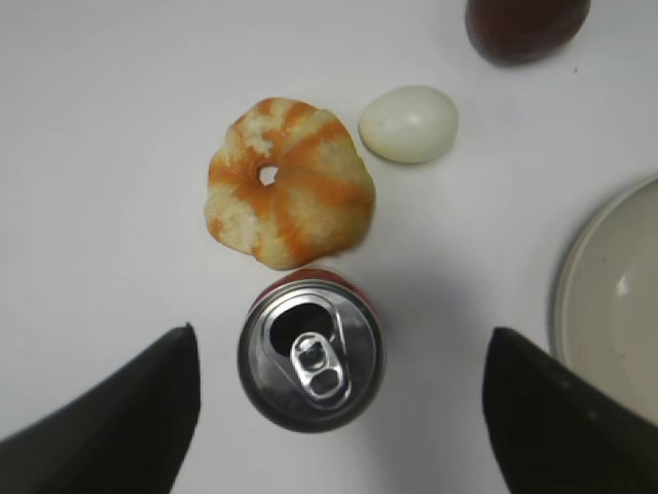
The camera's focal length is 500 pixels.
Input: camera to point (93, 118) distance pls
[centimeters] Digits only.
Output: 33
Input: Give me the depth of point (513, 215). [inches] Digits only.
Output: 13
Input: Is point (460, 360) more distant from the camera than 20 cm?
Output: Yes.
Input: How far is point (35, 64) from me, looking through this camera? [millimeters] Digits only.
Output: 333
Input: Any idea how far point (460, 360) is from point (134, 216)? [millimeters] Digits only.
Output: 227
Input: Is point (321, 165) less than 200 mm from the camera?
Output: No.
